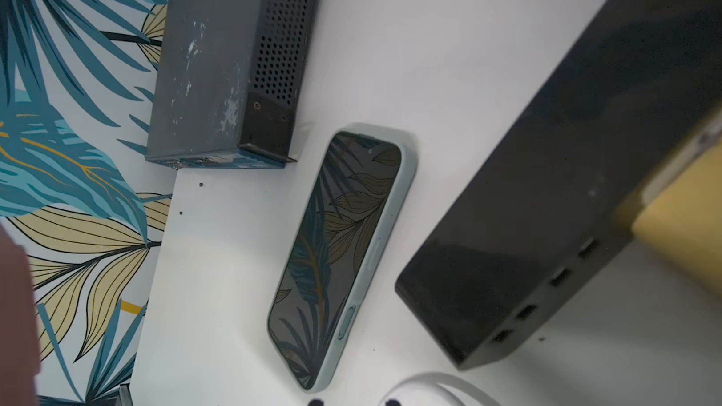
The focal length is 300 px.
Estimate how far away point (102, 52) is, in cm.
50.8
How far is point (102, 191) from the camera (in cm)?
53.3
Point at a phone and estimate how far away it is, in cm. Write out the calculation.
Pixel: (366, 173)
Edge pixels: (287, 365), (384, 128)
Span in the image = √((384 - 287)² + (365 - 128)²) = 256 px
Actual span ≈ 15.5 cm
Distance from the camera = focal length · actual span / span in the image = 300 · 15.5 / 256 = 18.2 cm
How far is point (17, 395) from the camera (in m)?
0.09
